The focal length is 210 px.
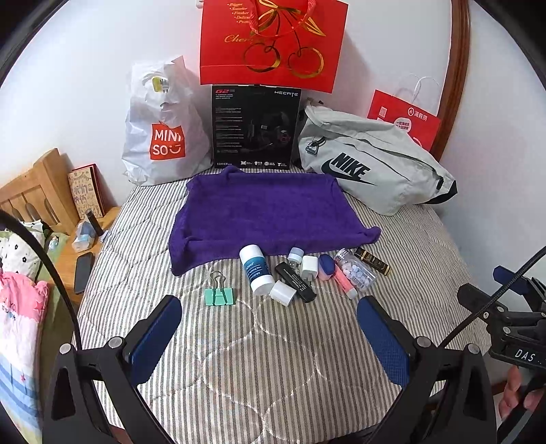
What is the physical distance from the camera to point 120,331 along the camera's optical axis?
0.782 ft

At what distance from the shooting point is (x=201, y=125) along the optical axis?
433mm

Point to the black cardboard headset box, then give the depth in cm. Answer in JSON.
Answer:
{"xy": [256, 126], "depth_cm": 46.6}

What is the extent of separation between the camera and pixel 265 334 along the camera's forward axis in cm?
26.9

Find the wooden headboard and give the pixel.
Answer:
(34,195)

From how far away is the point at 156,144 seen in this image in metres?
0.387

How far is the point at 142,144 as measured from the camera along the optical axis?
389 mm

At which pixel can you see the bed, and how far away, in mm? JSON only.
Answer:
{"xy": [273, 359], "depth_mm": 246}

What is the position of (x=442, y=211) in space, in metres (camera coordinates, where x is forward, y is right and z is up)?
(0.594, 0.654, 0.096)

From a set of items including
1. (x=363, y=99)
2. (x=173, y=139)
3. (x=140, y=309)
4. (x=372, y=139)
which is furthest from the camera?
(x=363, y=99)

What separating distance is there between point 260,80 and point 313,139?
211mm

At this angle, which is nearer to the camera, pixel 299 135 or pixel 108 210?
pixel 299 135

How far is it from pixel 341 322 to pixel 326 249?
13.6 centimetres

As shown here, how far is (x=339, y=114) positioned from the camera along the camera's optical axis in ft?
1.393

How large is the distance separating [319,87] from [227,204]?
0.350 meters

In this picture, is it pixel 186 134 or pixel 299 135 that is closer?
pixel 186 134

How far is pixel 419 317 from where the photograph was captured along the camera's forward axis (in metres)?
0.291

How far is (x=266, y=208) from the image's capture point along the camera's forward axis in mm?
439

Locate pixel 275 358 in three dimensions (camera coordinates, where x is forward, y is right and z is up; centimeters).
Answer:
(24.7, 0.7, -16.2)

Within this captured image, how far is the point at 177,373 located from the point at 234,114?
0.524m

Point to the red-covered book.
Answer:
(87, 195)
